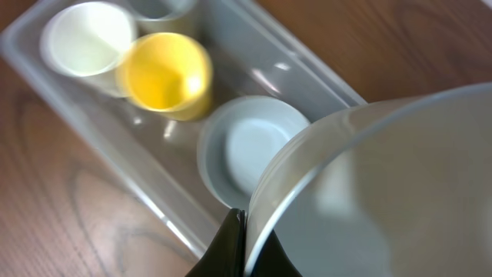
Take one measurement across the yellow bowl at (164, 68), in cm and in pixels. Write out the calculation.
Physical size ~ 7.4 cm
Edges: (163, 115), (165, 33)
Apparent size = sqrt((165 - 163)**2 + (115 - 33)**2) = 82 px
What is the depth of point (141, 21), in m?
0.233
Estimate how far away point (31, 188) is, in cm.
28.1
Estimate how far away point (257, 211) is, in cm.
8.5
